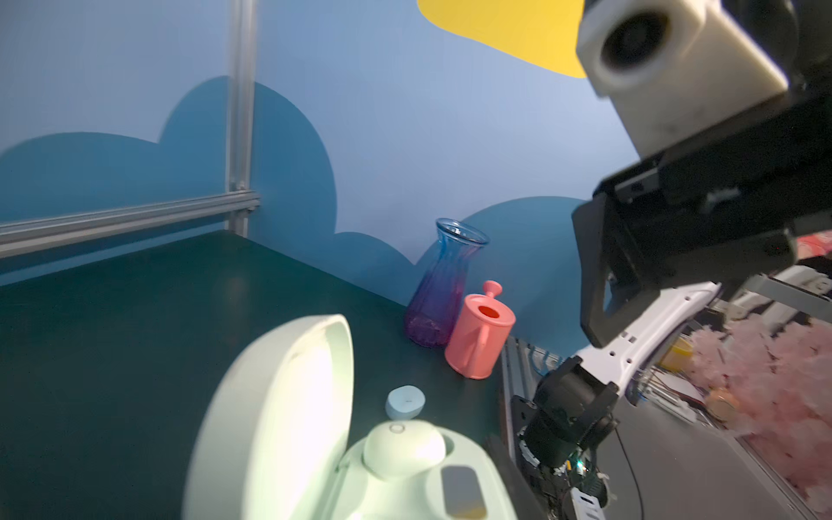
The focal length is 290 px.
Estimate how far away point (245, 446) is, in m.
0.07
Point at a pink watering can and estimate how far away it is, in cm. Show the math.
Location: (479, 339)
Edges: (458, 318), (505, 341)
Span in the image = sqrt((505 - 458)**2 + (341 - 318)**2) = 52 px
Real span ~ 8.9 cm
Depth = focal length * real span / span in the image = 290 * 8.9 / 52 = 49.6 cm
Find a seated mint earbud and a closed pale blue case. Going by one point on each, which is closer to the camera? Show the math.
Seated mint earbud: pixel (403, 445), depth ~ 7.7 cm
Closed pale blue case: pixel (405, 402), depth ~ 41.6 cm
Compare the depths: 7.7 < 41.6
Closer: seated mint earbud
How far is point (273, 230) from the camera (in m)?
0.75
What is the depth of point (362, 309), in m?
0.62
